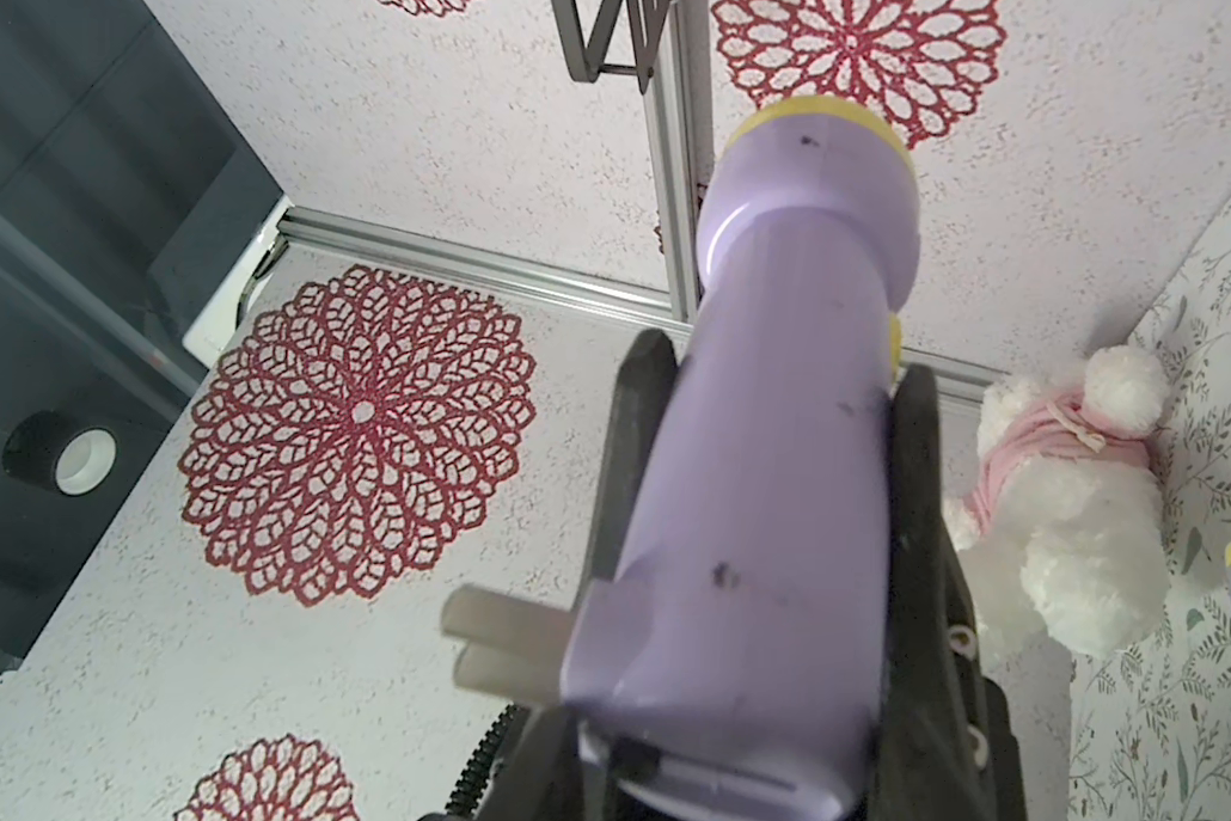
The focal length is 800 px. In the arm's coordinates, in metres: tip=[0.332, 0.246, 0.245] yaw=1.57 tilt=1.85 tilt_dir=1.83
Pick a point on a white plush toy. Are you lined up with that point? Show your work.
White plush toy: at (1053, 531)
Going straight down, the gripper lands at: (747, 762)
Error right in the picture: about 0.275 m
Error up in the picture: about 0.291 m
Picture right, in the arm's axes = (cos(yaw), sin(yaw)) = (cos(1.57), sin(1.57)) = (0.001, 1.000)
Picture up, in the arm's axes = (-sin(yaw), cos(yaw)) = (-1.000, 0.001)
Move = error right * picture right + error up * picture up = 0.275 * (0.001, 1.000) + 0.291 * (-1.000, 0.001) = (-0.291, 0.275) m
New position = tip + move = (0.332, 0.246) + (-0.291, 0.275) = (0.041, 0.521) m
Distance to move = sqrt((-0.291)^2 + 0.275^2) = 0.400 m
Lined up (within 0.02 m)? 0.400 >= 0.02, so no
